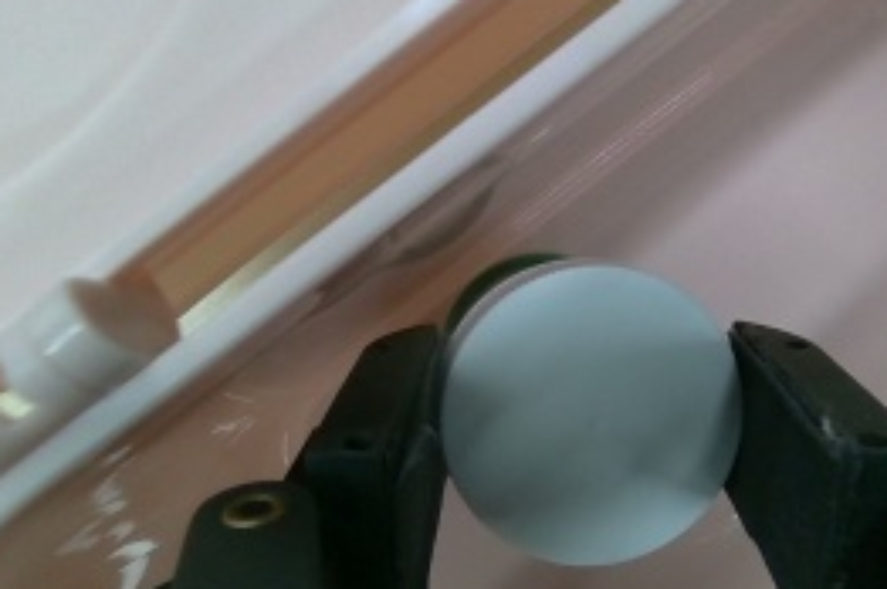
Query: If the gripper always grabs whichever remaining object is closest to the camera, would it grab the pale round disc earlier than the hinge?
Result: no
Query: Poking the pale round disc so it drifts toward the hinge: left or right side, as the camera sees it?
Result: right
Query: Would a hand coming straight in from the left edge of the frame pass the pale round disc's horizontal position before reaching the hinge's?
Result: no
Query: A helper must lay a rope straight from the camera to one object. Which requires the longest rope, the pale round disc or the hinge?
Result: the pale round disc
